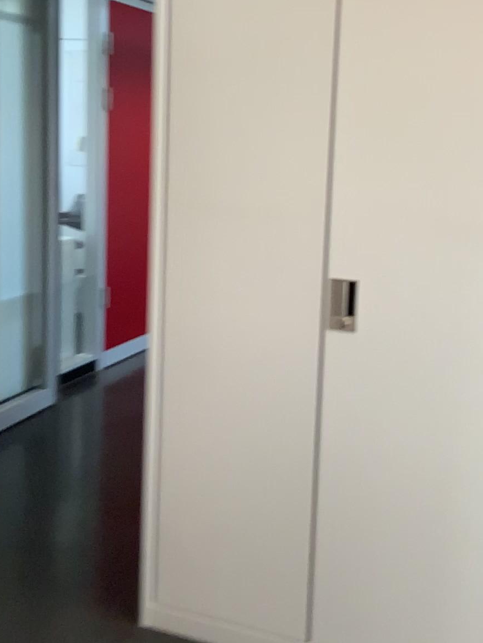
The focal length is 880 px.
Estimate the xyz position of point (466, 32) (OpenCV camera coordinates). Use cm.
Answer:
(51, -66, 193)

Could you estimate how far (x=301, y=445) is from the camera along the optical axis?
90.1 inches

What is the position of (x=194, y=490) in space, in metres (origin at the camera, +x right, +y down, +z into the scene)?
(-0.13, 0.46, 2.44)

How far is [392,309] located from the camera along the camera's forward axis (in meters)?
2.13

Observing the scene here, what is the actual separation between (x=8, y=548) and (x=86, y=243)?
2.30 metres

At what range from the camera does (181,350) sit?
7.80 ft

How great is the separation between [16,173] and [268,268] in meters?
2.34

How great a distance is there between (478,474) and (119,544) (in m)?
1.39

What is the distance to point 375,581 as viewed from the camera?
2273 millimetres

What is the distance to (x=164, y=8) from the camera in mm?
2220

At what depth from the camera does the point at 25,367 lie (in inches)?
176

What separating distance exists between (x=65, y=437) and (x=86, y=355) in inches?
41.7

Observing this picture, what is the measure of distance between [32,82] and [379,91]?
2.62 m

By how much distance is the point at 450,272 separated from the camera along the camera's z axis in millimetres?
2051

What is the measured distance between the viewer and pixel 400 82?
2010 mm

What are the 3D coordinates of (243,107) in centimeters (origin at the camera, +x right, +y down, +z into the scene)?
(0, -54, 218)

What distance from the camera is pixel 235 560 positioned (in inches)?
95.8
